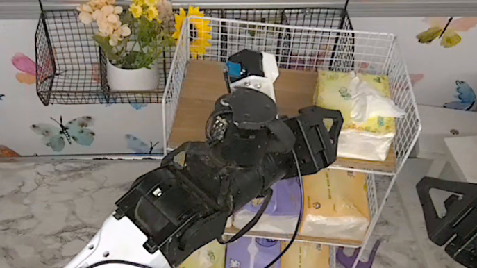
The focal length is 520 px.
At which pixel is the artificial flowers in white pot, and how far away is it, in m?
(134, 48), 0.946 m
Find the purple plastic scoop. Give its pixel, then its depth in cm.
(348, 262), 105.8 cm
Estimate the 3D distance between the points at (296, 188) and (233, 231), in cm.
11.4
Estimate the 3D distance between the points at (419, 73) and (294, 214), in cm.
55.3
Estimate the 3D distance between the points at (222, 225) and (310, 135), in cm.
15.2
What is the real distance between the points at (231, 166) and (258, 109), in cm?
5.7
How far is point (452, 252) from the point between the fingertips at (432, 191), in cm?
11.0
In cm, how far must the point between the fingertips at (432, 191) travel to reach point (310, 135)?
14.3
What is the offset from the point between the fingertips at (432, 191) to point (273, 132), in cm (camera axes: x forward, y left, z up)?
-9.7, 18.6, 4.9
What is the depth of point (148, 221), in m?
0.47
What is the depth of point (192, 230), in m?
0.46
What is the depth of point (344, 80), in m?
0.69
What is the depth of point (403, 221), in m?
1.12
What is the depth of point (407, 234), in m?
1.10
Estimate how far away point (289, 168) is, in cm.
56.4
